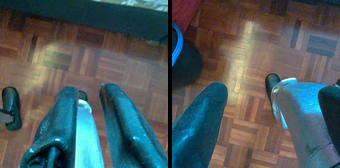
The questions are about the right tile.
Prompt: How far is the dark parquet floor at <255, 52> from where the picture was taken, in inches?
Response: 24.7 in

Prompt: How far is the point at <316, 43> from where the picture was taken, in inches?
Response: 23.8 in

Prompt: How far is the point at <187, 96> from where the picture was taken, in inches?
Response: 26.6 in

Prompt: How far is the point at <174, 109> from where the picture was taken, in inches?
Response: 27.0 in

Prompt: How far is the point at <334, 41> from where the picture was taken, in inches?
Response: 23.5 in

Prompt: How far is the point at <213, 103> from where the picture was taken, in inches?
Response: 2.8 in

